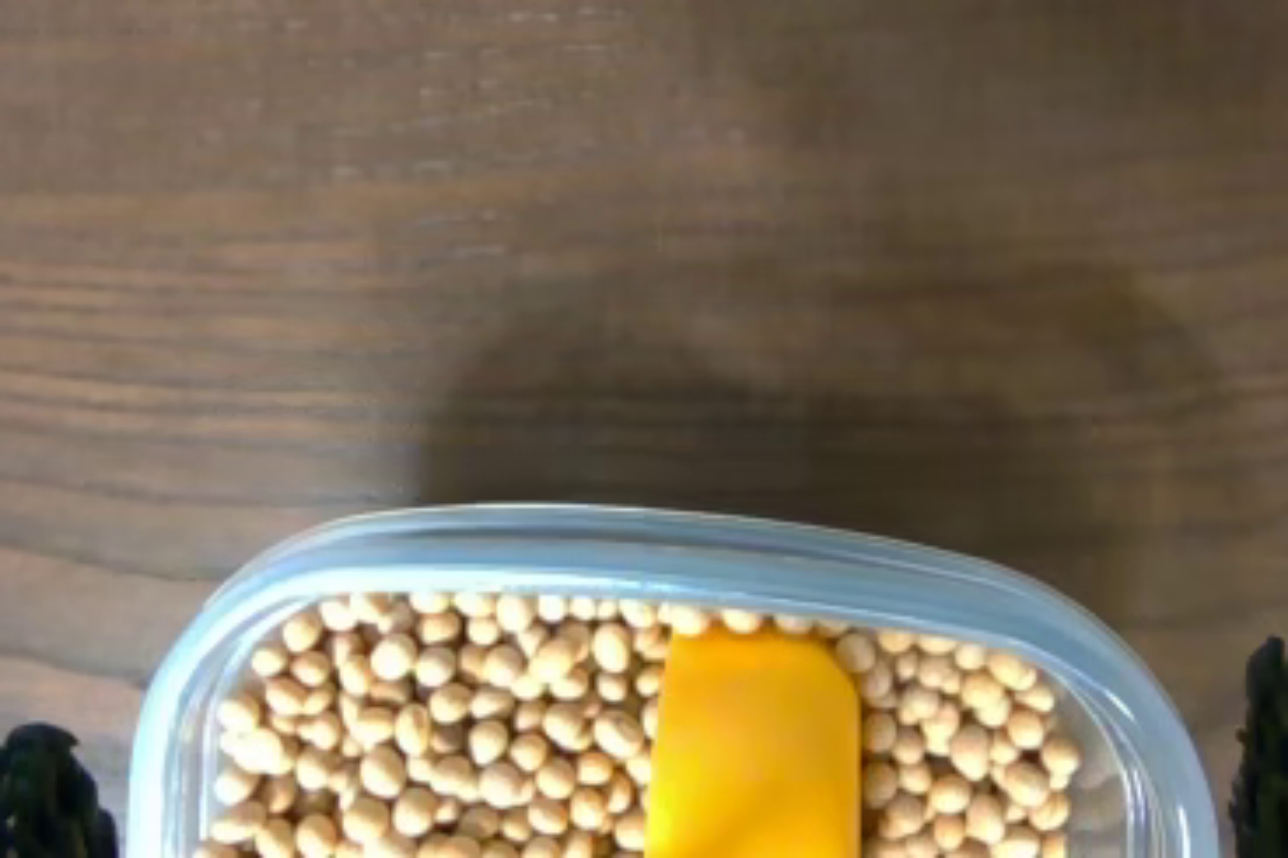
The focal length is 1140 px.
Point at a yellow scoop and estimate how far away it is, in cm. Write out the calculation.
Location: (750, 828)
Edges: (650, 826), (859, 851)
Apparent size = sqrt((859 - 650)^2 + (851 - 826)^2) = 210 px
Physical size: about 3.2 cm
Depth = focal length * physical size / apparent size = 1140 * 3.2 / 210 = 17.4 cm
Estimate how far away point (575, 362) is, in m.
0.232
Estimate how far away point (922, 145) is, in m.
0.222
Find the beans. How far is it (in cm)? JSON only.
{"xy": [439, 828], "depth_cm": 17.7}
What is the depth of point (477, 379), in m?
0.235
